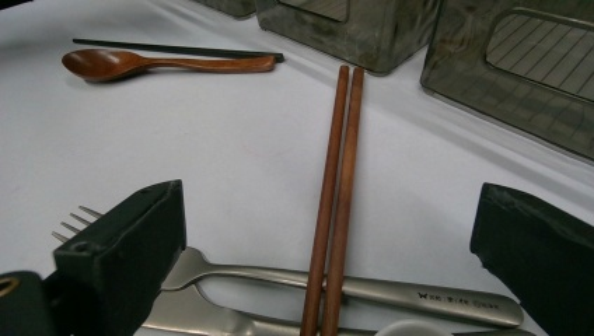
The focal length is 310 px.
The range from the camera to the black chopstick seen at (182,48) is 28.3cm.
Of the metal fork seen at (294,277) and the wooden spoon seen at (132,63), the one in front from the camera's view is the metal fork.
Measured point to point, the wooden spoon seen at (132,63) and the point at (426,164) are 24.3cm apart.
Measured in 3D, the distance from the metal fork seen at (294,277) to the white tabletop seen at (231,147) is 9.6cm.
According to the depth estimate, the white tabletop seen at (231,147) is 19.3cm from the camera.
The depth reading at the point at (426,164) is 16.8cm.
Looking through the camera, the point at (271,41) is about 27.9cm away.
